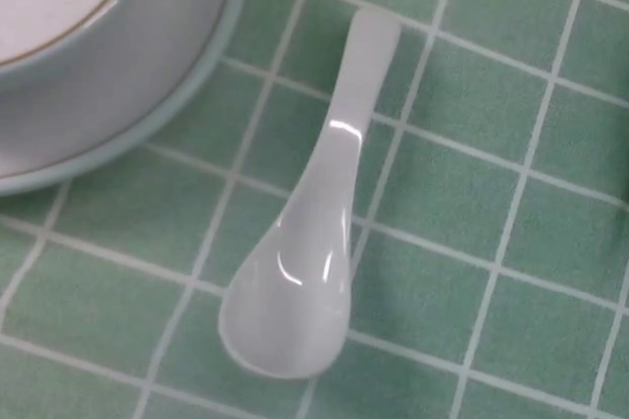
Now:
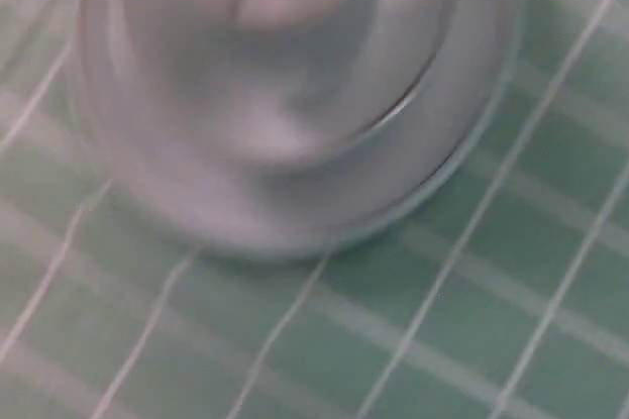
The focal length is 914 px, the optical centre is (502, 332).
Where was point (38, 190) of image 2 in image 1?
out of view
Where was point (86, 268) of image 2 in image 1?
out of view
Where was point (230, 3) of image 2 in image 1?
out of view
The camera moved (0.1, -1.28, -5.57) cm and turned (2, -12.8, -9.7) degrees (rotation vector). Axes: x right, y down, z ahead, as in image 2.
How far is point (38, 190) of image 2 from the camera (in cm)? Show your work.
Match in image 1: out of view, so can't triangulate
Depth by eye ≈ 38.4 cm
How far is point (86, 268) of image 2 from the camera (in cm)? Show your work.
Match in image 1: out of view, so can't triangulate
Depth by eye ≈ 38.0 cm
